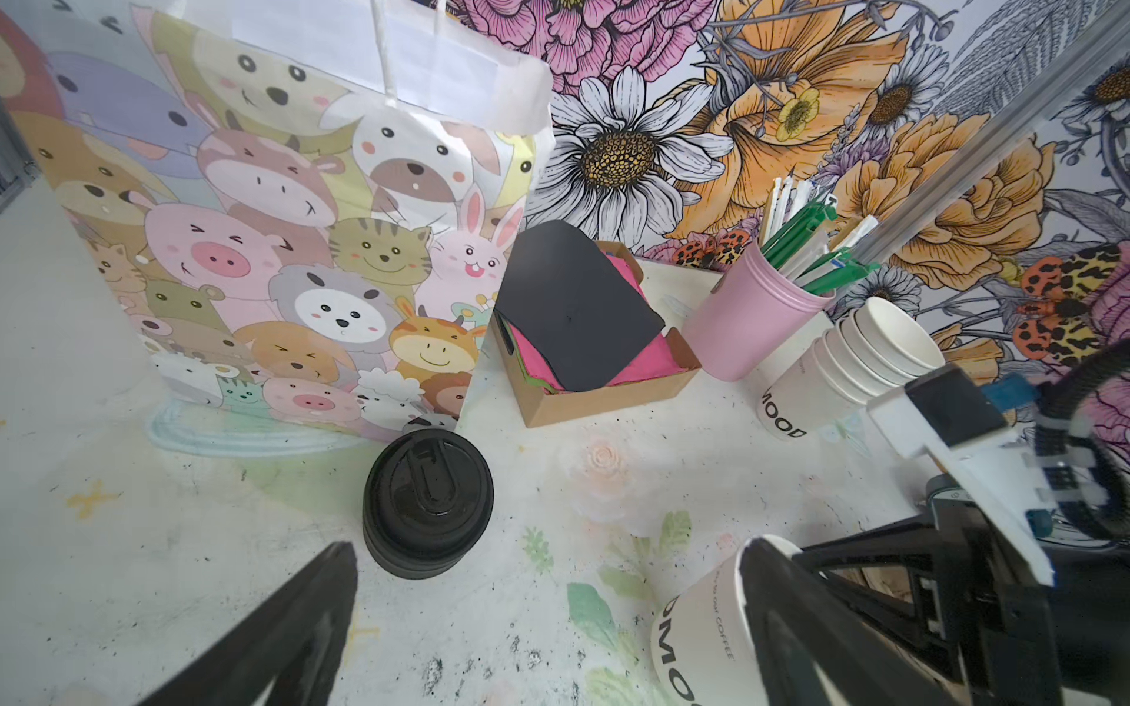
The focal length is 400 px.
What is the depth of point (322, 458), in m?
0.309
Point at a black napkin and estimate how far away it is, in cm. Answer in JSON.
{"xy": [574, 312], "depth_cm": 43.2}
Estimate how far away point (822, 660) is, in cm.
7.0
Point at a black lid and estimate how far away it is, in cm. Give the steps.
Location: (427, 500)
Edge pixels: (362, 503), (493, 503)
Size in the image = 493 - 362 = 131 px
Actual size ≈ 8.5 cm
Depth = focal length * actual size / size in the image = 400 * 8.5 / 131 = 26.0 cm
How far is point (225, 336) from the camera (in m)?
0.244
